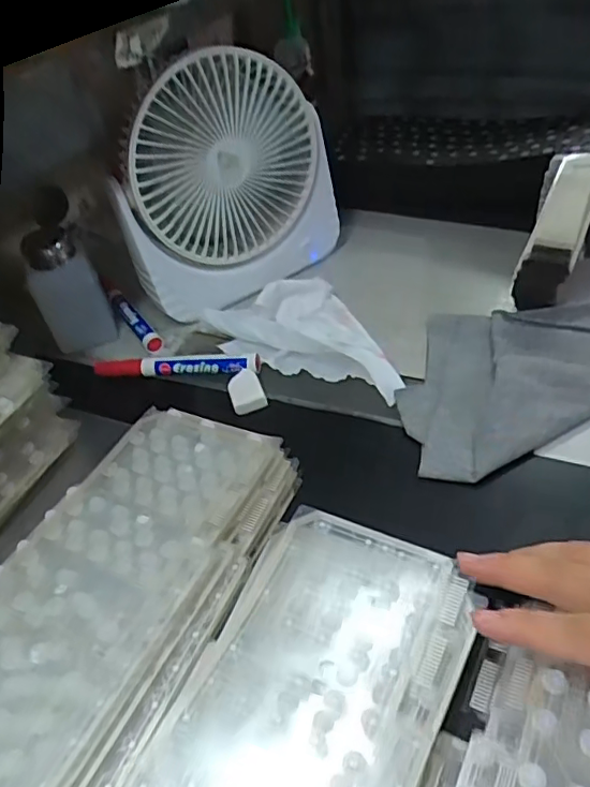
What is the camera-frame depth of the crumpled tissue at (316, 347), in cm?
49.6
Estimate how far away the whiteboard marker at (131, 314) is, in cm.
57.6
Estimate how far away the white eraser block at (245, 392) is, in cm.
47.2
